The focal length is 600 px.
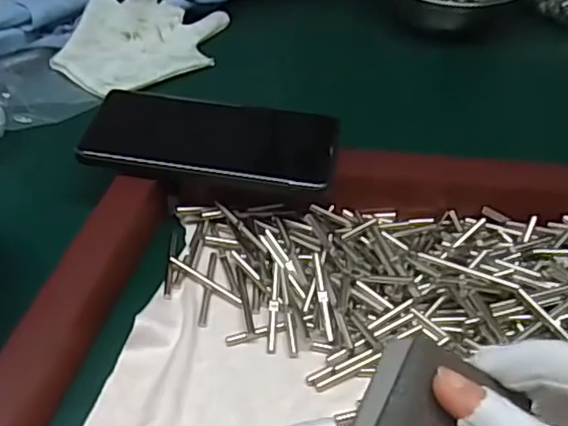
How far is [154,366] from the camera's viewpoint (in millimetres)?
321

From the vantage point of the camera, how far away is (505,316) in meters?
0.348

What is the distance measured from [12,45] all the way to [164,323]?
31.0cm

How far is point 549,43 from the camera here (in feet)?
1.986

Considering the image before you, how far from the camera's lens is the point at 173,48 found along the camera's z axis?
52.5 cm

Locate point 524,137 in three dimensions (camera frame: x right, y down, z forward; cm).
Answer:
(23.2, -7.3, 65.1)

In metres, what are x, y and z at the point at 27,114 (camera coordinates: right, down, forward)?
(-0.203, -0.078, 0.450)

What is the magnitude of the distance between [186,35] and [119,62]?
0.225 feet

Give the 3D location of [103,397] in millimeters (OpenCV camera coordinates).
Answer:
(-97, 99, 305)

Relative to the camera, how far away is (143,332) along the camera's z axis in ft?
1.072

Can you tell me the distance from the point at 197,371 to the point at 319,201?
137 millimetres

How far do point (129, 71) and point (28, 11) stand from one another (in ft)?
0.331

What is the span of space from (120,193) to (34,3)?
0.252 meters

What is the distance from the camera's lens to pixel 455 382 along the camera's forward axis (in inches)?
8.20

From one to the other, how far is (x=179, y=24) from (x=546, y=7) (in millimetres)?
323

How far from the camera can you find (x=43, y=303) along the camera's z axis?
0.969 ft

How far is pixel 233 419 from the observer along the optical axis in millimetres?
305

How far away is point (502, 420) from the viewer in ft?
0.644
